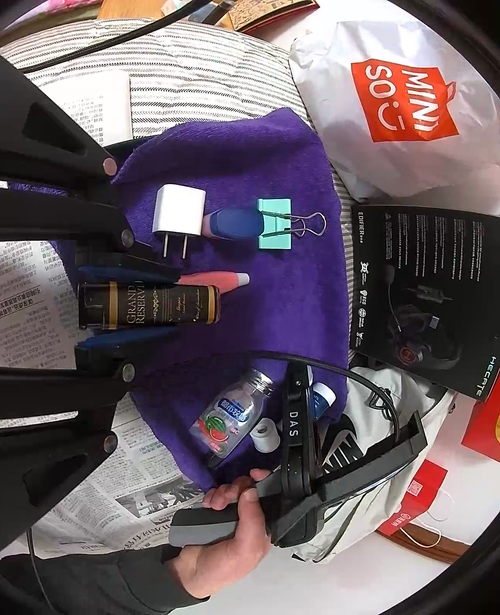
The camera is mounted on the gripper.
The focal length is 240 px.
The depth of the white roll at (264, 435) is 8.4 inches.
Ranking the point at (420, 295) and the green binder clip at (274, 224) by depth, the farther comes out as the point at (420, 295).
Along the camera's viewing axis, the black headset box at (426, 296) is 8.0 inches out.
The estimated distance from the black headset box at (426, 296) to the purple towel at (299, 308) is 6.2 inches.
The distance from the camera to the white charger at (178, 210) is 4.9 inches.
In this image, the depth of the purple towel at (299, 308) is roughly 9.2 inches.
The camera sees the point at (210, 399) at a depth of 7.7 inches.
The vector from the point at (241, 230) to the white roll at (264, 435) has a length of 7.8 inches.
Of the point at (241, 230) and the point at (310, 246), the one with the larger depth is the point at (310, 246).
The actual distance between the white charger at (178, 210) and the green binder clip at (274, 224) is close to 3.3 inches.
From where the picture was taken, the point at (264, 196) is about 7.1 inches away.
